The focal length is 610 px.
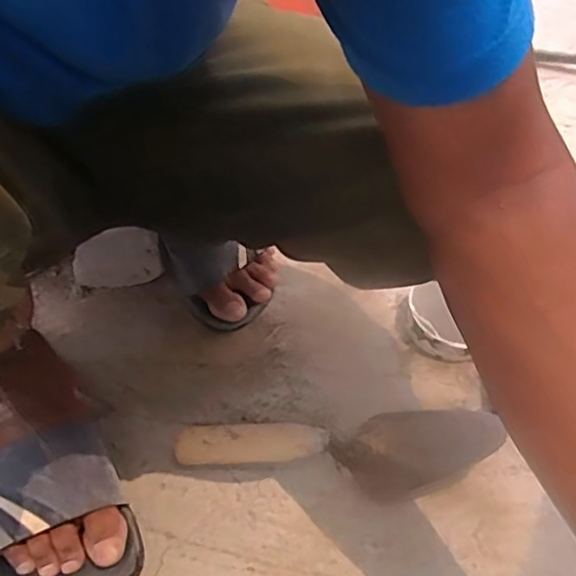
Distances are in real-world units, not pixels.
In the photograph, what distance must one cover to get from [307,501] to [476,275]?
1.002 ft

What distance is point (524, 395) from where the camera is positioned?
0.33 metres

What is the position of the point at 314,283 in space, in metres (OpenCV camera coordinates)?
(0.032, -0.005, 0.725)

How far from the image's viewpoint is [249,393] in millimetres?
629

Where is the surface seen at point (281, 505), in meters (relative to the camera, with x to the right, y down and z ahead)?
(-0.005, 0.194, 0.544)

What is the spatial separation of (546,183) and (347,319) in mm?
405

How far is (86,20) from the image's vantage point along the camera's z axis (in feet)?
0.83

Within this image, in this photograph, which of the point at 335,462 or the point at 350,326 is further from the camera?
the point at 350,326

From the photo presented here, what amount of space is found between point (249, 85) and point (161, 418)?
34.4 cm

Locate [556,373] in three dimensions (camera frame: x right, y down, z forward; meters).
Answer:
(0.141, 0.045, 0.314)

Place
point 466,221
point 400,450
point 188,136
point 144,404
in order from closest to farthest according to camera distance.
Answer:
point 466,221, point 188,136, point 400,450, point 144,404

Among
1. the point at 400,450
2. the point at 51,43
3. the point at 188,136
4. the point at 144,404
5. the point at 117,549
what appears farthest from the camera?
the point at 144,404

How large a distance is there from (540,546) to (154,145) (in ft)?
1.49

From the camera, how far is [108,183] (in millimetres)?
486

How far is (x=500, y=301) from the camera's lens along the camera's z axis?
0.32 meters

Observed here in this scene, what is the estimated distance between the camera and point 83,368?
0.65 metres

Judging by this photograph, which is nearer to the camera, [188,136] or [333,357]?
[188,136]

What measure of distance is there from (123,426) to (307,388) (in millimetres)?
185

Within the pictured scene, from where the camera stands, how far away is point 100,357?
66.5 centimetres

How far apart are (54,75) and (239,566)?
1.345 ft

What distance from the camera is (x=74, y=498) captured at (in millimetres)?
502

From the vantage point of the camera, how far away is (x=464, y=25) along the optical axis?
0.25 meters

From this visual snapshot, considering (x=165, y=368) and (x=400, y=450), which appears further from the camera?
(x=165, y=368)
